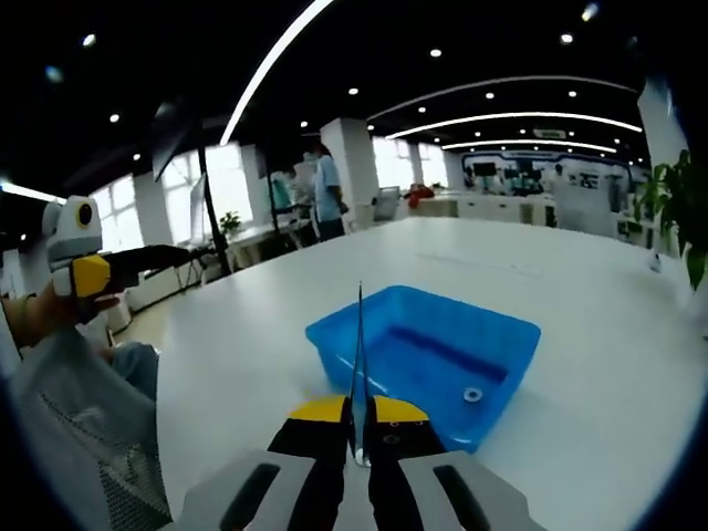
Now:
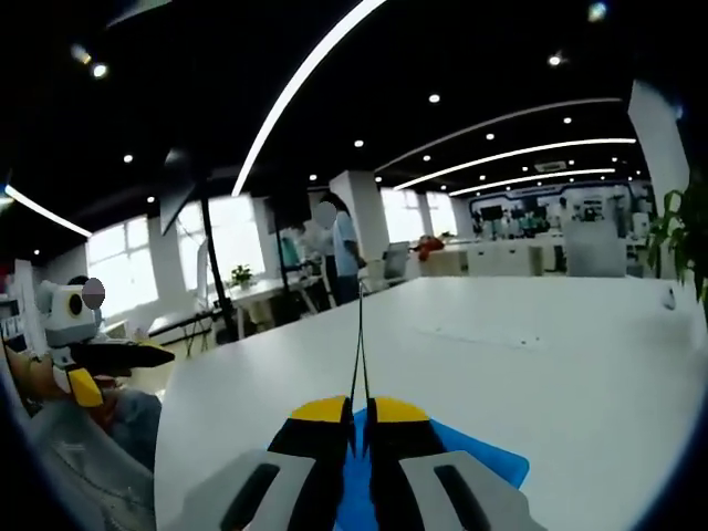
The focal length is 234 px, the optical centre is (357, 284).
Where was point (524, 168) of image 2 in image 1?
[522, 131]
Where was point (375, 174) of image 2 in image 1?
[368, 122]
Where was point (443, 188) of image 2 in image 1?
[436, 141]
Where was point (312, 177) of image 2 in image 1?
[303, 124]
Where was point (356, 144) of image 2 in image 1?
[351, 92]
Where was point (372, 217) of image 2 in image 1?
[362, 164]
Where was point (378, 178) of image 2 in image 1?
[371, 126]
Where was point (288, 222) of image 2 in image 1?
[279, 167]
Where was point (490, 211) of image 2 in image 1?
[483, 167]
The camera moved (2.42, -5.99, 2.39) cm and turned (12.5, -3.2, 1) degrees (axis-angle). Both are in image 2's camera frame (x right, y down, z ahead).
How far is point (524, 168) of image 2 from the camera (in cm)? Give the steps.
In image 1: (522, 131)
Lens distortion: too large to triangulate
Estimated depth ≈ 408.2 cm
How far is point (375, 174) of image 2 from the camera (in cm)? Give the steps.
In image 1: (368, 122)
Lens distortion: too large to triangulate
Estimated depth ≈ 444.3 cm
